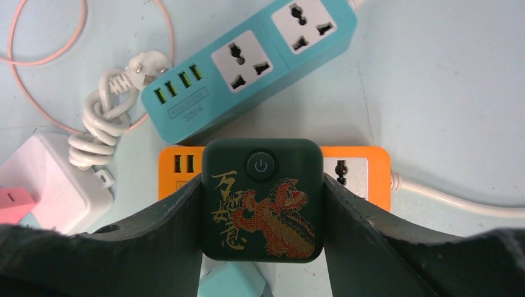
If someone viewed this photo upside down, would the dark green cube at (261, 203) look lower than the orange power strip to them?
Answer:
no
If the arm was aimed at the orange power strip but stopped at the dark green cube at (261, 203), on which side of its target did it miss, right or left?
Answer:
right
Swiping on a touchscreen showing this image from the orange power strip straight over to the dark green cube at (261, 203), would the swipe go left or right?
Answer:
right
Suppose a depth sensor's output is colored so far things are bright and near things are dark. Which of the dark green cube at (261, 203) or the orange power strip shows up brighter?
Answer:
the orange power strip
In a nearest-first ordering of the orange power strip and the dark green cube at (261, 203) by distance from the camera, would placing the dark green cube at (261, 203) second be correct or wrong?
Answer:
wrong
If the gripper ignored the item closer to the image's bottom edge, which of the dark green cube at (261, 203) or the orange power strip would it pick?
Answer:
the orange power strip
